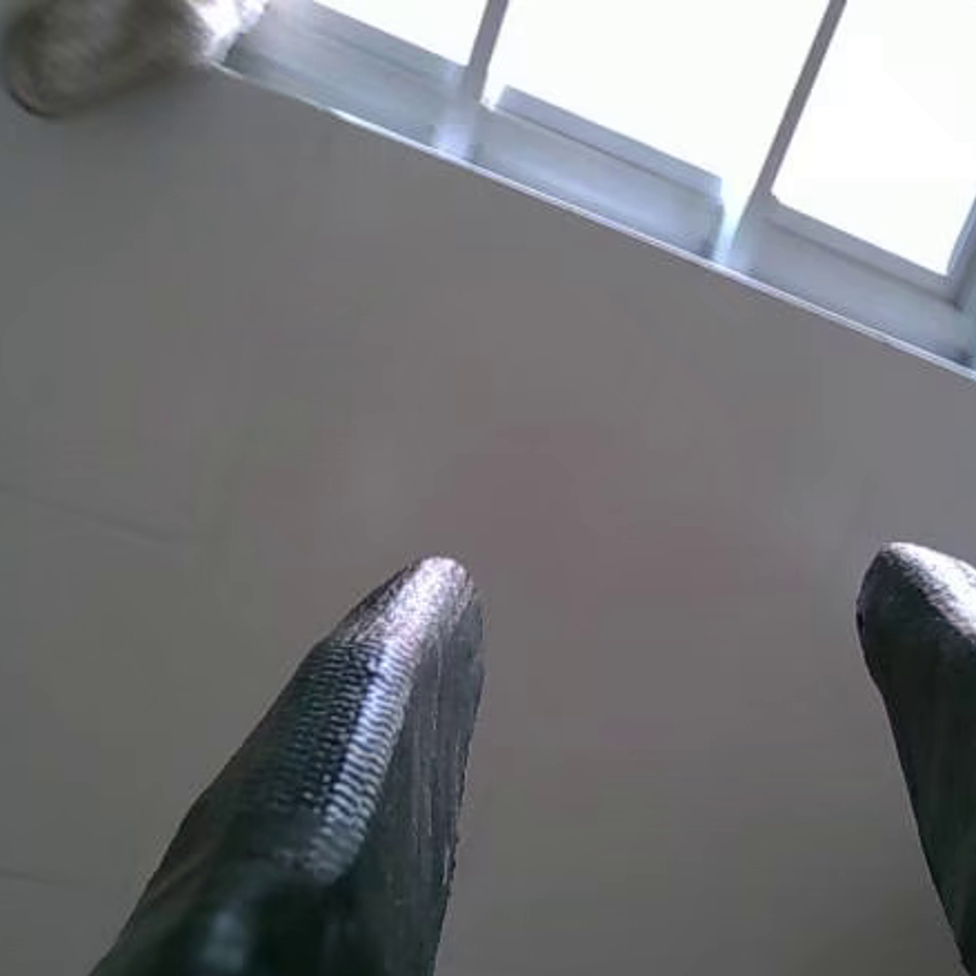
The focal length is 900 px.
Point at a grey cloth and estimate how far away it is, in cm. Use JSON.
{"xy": [72, 54], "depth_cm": 37.3}
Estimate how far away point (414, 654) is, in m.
0.08
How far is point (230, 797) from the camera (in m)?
0.06
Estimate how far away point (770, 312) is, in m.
0.45
